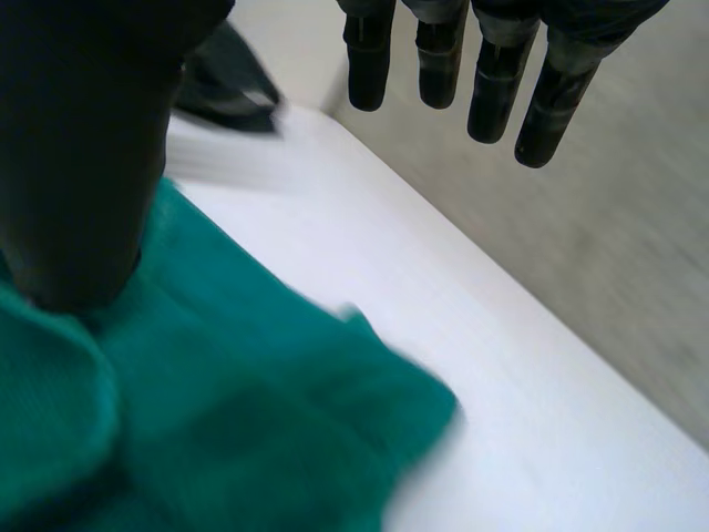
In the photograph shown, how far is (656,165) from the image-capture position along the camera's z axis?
556 millimetres

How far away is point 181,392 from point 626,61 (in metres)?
0.667

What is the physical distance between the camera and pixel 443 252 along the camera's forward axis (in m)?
0.605

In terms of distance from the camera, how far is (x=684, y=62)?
536 millimetres

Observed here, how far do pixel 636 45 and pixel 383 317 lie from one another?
0.514 meters

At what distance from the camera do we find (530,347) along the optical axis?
49.6cm

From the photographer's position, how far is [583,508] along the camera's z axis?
0.316 m

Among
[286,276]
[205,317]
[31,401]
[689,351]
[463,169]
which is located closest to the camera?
[31,401]

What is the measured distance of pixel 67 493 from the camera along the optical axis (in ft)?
0.555

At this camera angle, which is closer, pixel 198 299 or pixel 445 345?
pixel 198 299

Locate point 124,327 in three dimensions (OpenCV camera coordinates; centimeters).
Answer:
(-12.7, 3.7, 24.4)

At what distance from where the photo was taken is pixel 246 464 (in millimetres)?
216

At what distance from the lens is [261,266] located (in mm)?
354

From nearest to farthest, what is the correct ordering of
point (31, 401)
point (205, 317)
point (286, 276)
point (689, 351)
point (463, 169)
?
point (31, 401)
point (205, 317)
point (286, 276)
point (689, 351)
point (463, 169)

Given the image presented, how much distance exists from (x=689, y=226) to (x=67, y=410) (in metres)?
0.652

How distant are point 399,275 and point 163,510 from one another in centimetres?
33.1

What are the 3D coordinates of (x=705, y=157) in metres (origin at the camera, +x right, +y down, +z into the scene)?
(0.429, -0.126, 0.523)

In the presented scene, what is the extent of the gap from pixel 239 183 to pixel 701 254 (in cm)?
55.4

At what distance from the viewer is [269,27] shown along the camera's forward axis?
78.1cm

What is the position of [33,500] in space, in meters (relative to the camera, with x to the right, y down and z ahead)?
(-0.118, 0.089, 0.161)

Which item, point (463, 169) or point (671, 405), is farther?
point (463, 169)

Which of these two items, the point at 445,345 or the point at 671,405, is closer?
the point at 445,345

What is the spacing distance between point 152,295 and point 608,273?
57.8 centimetres
